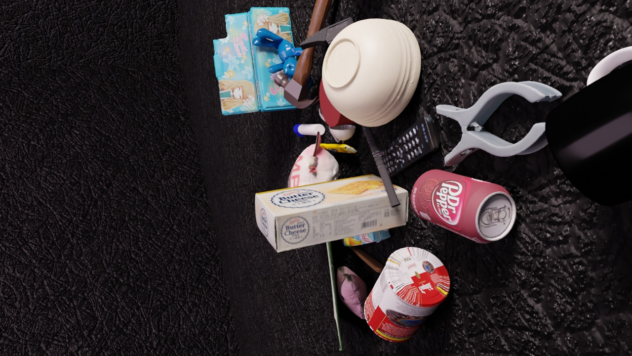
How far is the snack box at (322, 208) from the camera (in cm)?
67.9
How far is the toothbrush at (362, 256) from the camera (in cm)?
83.0
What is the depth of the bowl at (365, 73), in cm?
62.1
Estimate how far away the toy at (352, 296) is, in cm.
84.0
